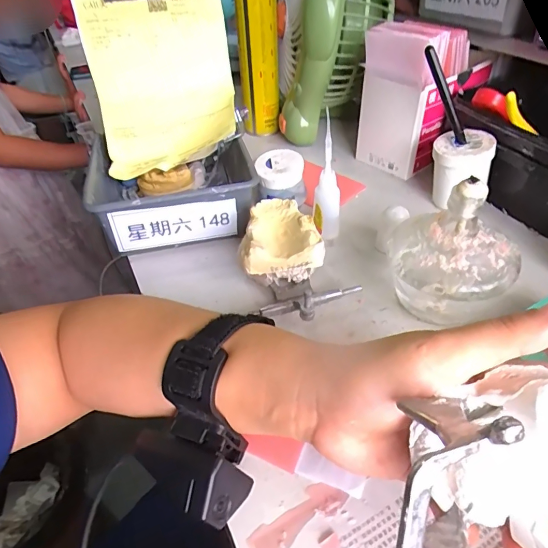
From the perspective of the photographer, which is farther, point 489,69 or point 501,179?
point 489,69

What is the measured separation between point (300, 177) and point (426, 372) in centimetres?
31.8

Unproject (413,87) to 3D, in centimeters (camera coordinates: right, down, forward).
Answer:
(15.3, -20.3, 45.7)

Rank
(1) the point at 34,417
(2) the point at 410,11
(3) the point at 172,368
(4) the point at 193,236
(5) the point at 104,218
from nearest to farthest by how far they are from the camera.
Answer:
(3) the point at 172,368 → (1) the point at 34,417 → (5) the point at 104,218 → (4) the point at 193,236 → (2) the point at 410,11

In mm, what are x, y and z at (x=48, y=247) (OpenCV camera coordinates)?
(-445, -51, 825)

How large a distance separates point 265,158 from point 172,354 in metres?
0.289

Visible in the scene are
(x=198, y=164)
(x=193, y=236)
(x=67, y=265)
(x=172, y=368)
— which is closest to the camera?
(x=172, y=368)

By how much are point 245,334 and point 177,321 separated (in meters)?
0.050

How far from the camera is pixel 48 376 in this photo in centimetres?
26.8

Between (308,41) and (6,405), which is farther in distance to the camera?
(308,41)

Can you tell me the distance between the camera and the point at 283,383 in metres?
0.196

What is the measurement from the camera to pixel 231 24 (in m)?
0.527

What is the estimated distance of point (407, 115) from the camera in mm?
481

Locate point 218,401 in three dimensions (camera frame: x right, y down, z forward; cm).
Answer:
(-2.9, 6.7, 21.8)

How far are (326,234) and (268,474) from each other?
24.3cm

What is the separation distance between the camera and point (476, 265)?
0.291 metres

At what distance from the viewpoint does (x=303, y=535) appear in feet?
0.730

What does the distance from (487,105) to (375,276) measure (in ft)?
0.740

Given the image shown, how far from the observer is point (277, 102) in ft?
2.100

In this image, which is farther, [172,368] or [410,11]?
[410,11]

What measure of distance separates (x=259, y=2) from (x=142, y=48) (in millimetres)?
168

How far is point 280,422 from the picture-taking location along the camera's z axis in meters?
0.207

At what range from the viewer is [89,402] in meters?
0.278
